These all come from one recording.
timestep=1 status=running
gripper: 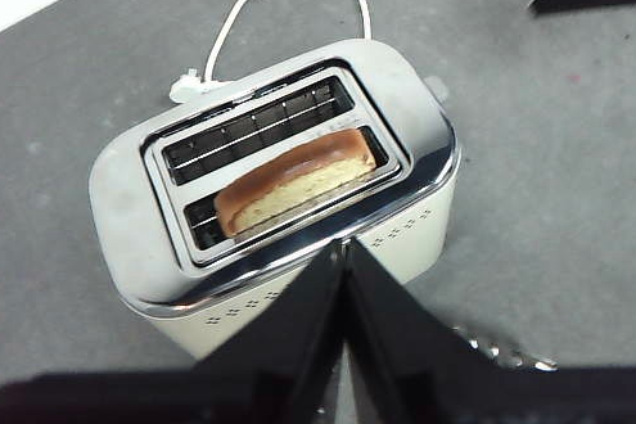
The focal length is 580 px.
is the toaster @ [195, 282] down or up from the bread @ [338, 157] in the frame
down
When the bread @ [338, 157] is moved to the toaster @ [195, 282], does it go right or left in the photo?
left
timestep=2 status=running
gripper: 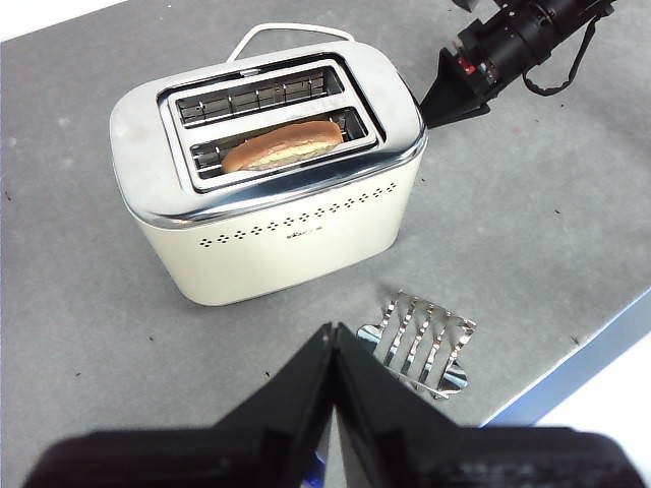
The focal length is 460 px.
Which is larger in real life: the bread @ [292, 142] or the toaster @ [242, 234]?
the toaster
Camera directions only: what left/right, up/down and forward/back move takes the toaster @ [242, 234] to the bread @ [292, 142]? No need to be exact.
right by 4 centimetres, then up by 7 centimetres, then back by 0 centimetres
